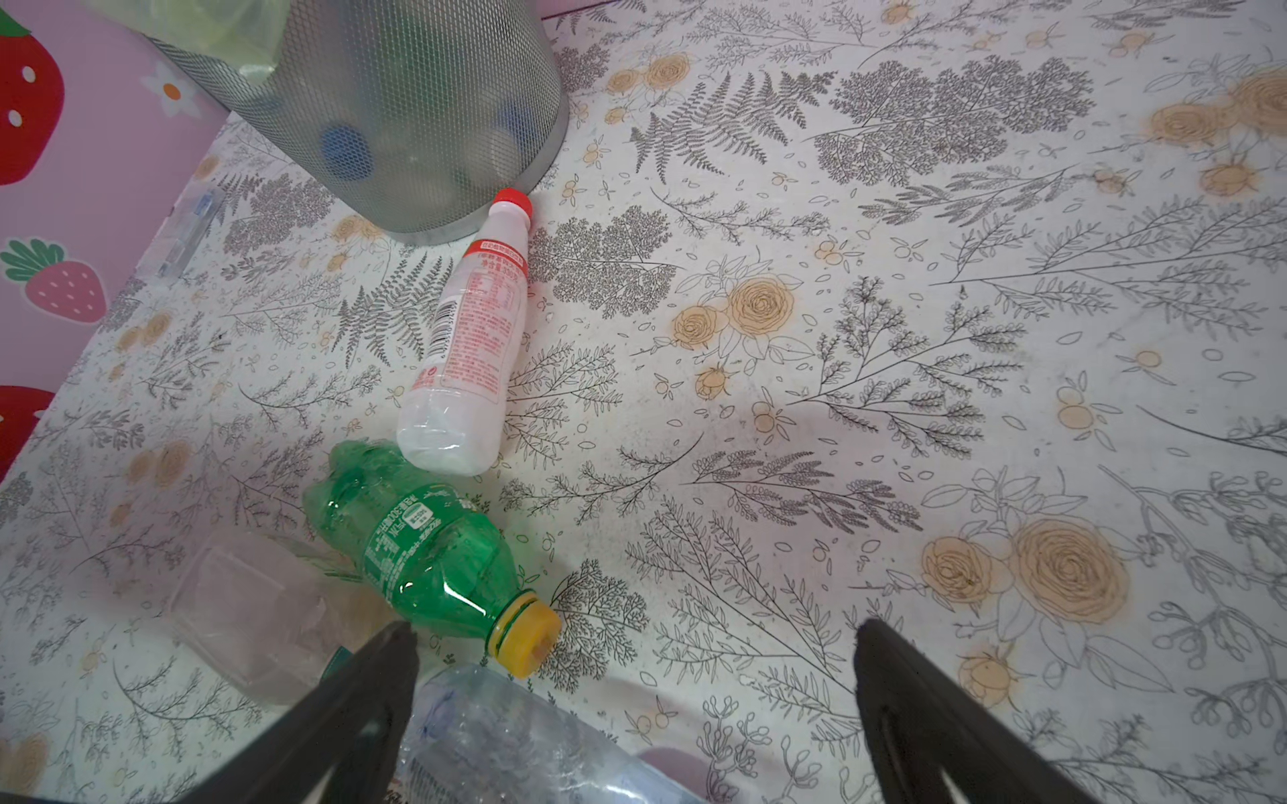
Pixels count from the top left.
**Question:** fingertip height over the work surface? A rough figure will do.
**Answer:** 6 inches

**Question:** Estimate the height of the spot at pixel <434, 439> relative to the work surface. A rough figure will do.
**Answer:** 2 inches

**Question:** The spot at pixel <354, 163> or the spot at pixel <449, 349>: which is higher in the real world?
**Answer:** the spot at pixel <354, 163>

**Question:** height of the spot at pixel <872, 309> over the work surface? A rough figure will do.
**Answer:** 0 inches

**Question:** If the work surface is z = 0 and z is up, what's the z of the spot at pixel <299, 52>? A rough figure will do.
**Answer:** 6 inches

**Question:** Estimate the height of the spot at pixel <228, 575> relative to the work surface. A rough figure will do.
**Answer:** 2 inches

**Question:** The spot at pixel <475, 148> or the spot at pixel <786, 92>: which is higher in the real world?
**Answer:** the spot at pixel <475, 148>

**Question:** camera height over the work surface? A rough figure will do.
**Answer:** 10 inches

